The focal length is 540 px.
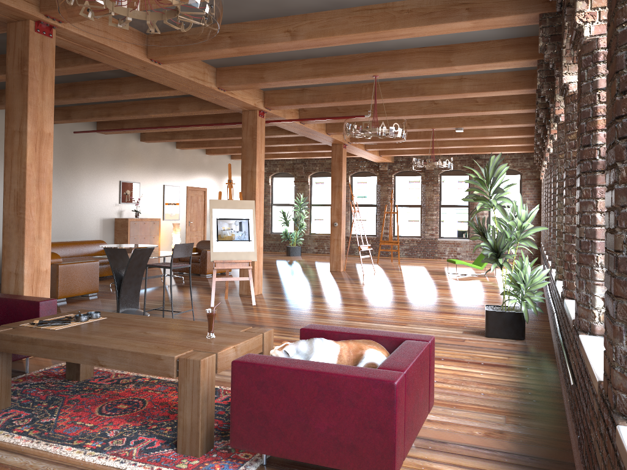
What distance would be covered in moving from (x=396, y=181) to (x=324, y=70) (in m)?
11.0

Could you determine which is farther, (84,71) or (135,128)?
(135,128)

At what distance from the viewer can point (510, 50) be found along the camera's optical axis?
6144mm

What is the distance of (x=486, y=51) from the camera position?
6241mm

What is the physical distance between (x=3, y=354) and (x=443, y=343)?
162 inches

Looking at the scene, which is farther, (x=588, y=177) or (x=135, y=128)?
(x=135, y=128)

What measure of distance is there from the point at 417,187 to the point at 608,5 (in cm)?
1550

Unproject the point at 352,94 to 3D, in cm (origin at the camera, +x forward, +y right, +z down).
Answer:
(838, 61, -178)

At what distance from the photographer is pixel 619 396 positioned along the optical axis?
183 centimetres

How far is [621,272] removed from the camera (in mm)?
1832

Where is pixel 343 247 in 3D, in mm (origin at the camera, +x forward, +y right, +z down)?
(13176, 721, 914)

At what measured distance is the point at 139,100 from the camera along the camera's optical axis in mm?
9831

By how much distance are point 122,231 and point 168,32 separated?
1024 cm

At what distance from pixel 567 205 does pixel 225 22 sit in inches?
151

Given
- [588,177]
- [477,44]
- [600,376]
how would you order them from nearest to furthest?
[600,376] → [588,177] → [477,44]

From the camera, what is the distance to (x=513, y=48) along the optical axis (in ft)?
20.1

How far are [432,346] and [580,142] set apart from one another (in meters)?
1.51

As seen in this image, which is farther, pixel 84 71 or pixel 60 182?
pixel 60 182

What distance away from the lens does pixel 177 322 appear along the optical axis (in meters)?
3.94

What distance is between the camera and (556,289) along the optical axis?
5.97 m

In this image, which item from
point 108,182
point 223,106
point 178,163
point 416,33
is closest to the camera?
point 416,33

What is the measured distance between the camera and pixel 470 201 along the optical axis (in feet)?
20.4

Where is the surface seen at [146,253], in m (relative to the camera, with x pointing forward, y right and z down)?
(6.99, -2.16, 0.56)
